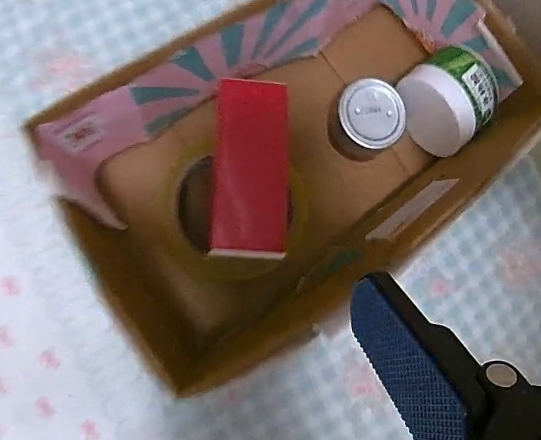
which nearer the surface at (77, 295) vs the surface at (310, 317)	surface at (310, 317)
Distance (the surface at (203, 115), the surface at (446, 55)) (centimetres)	19.9
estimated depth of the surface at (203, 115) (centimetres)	36.6
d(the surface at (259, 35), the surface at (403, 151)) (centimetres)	15.5
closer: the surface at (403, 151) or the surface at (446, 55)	surface at (446, 55)
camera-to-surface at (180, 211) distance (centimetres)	35.0
